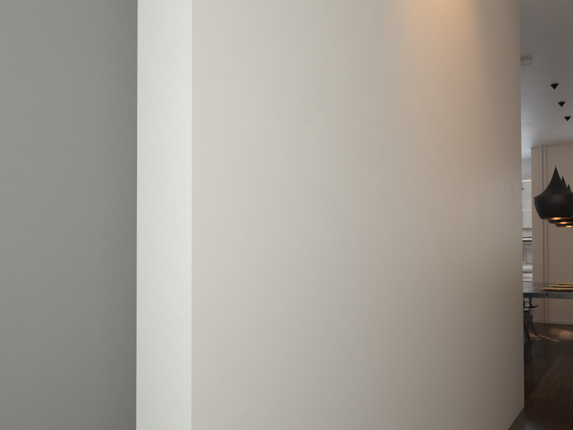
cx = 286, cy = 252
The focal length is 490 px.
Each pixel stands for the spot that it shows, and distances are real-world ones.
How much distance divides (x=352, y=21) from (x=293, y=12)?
0.29m

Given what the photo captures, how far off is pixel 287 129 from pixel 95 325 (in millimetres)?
1151

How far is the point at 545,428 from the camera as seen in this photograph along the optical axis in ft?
9.49

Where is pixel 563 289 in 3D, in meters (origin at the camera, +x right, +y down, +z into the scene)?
(2.89, 0.38, 5.16)

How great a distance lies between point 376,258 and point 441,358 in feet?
2.25

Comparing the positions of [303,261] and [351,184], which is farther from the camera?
[351,184]

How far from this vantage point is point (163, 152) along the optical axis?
32.8 inches

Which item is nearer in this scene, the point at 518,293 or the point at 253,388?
the point at 253,388

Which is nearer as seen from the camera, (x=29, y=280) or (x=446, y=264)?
(x=29, y=280)

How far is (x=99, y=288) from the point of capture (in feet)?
5.91

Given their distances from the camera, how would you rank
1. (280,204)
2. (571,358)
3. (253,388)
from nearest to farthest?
(253,388) → (280,204) → (571,358)

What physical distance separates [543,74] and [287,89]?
4.72 metres

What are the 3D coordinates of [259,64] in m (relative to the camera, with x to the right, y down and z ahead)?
(-0.05, -0.36, 0.95)

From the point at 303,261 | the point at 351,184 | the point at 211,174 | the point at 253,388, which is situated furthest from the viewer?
the point at 351,184

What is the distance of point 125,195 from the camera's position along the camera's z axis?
1.90m

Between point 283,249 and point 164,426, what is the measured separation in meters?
0.40

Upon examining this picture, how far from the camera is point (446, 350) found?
75.3 inches

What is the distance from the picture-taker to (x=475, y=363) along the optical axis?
7.44 feet

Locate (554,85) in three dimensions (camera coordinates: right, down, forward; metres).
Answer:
(2.75, -1.70, 5.07)

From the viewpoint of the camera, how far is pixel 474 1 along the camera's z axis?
7.67ft

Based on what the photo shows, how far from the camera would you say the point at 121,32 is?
6.20ft

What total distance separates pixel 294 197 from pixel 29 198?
101cm

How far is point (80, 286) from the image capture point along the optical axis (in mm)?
1738
